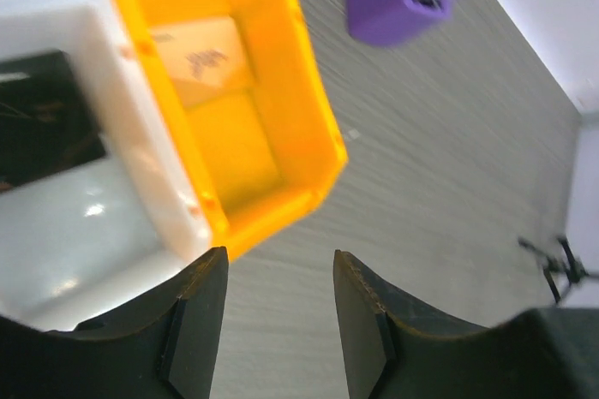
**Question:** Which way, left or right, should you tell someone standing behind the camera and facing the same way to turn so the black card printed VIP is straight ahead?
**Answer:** left

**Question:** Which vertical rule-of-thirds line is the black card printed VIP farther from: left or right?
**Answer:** right

